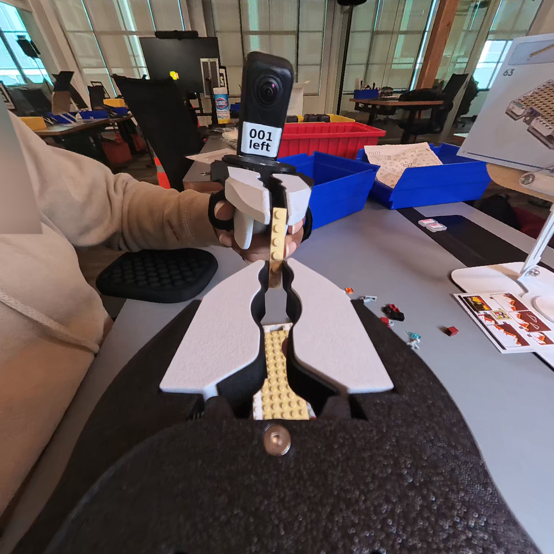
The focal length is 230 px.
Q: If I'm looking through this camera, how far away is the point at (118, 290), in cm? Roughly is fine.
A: Somewhere near 35 centimetres.
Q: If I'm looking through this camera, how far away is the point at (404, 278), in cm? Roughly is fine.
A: Somewhere near 38 centimetres.
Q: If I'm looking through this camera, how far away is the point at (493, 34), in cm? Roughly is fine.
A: Somewhere near 412 centimetres.
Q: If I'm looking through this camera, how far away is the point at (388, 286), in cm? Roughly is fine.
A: Somewhere near 36 centimetres.
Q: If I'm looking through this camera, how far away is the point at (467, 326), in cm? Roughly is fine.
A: Somewhere near 30 centimetres.
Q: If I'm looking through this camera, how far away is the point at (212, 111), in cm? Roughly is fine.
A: Somewhere near 215 centimetres.
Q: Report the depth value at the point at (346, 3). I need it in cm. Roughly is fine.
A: Somewhere near 341 centimetres.
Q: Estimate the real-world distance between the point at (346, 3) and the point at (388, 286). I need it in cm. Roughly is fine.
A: approx 512 centimetres
